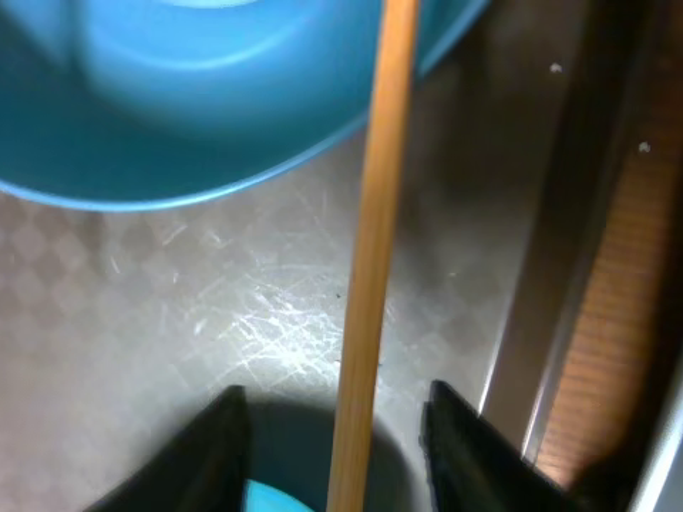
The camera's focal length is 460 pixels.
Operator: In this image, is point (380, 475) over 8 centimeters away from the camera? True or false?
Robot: true
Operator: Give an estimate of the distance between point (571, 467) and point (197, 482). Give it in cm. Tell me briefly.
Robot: approx 13.8 centimeters
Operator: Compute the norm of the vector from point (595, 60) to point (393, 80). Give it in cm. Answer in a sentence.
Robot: The distance is about 8.3 centimeters.
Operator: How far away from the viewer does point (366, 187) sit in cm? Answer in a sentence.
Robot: It's roughly 8.5 centimeters from the lens.
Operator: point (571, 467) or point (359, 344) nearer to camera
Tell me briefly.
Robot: Should be point (359, 344).
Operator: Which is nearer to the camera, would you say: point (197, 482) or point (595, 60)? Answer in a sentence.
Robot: Point (197, 482) is nearer.
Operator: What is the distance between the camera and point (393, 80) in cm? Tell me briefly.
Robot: Approximately 8.6 centimeters.
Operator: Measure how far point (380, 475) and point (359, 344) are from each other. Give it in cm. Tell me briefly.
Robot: Roughly 10.3 centimeters.
